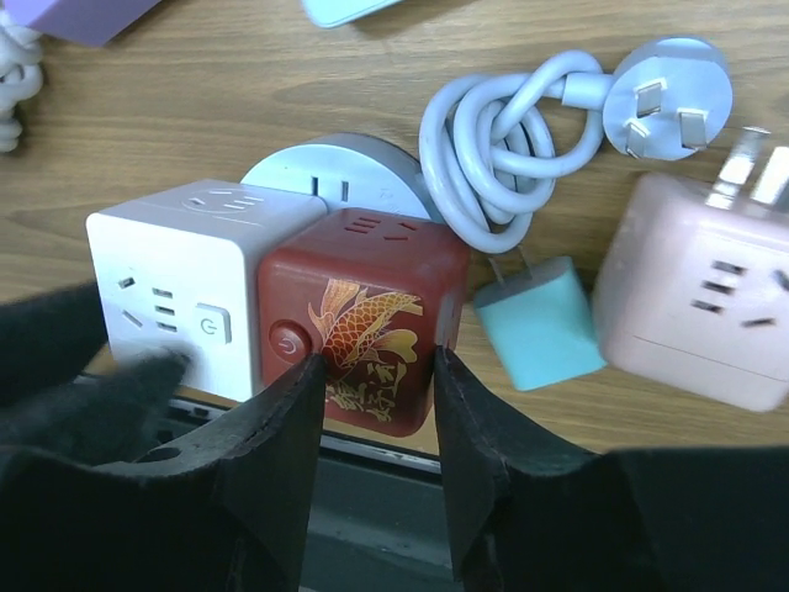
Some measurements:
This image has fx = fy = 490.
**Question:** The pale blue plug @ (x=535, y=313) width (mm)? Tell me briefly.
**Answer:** 40mm or so.

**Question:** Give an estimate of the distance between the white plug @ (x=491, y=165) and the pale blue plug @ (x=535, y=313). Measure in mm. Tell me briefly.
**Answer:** Around 61mm, point to point.

